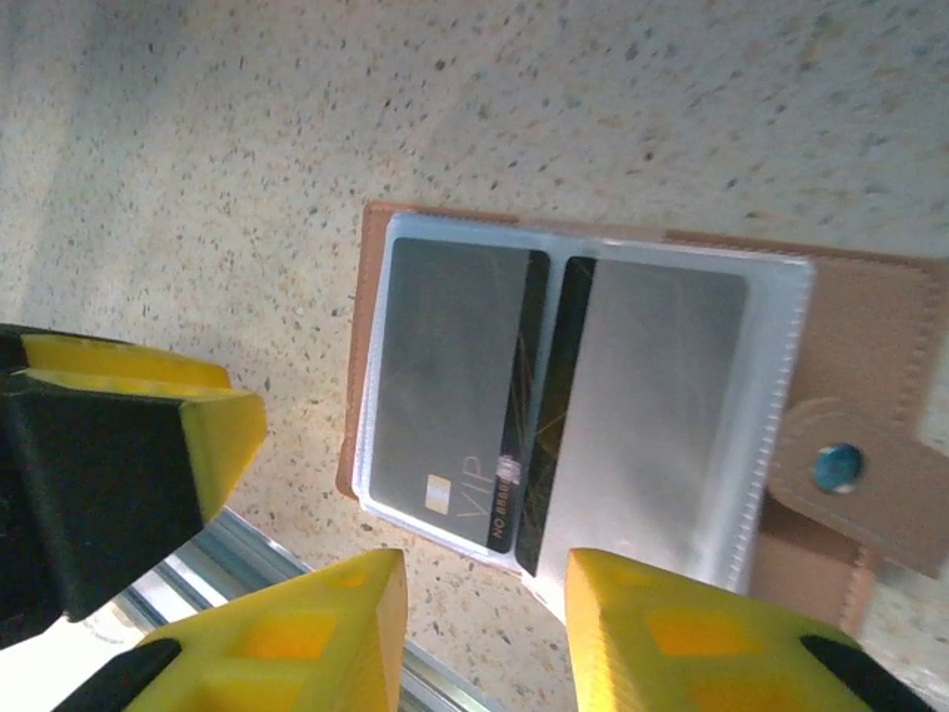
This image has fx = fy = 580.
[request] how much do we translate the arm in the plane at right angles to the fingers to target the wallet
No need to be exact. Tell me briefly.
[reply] 83 millimetres right and 28 millimetres up, roughly.
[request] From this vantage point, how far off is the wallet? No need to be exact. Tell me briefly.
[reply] About 121 millimetres from the camera.
